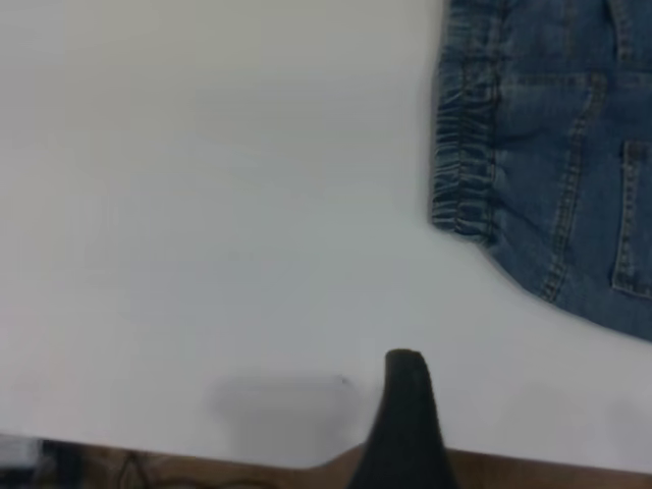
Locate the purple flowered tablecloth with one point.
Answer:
I don't see any purple flowered tablecloth in this image.
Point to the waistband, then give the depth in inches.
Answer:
(464, 153), 17.9 inches
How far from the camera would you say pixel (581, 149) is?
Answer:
Around 17.9 inches.
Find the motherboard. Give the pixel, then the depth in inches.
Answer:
No motherboard in view, so I can't say.
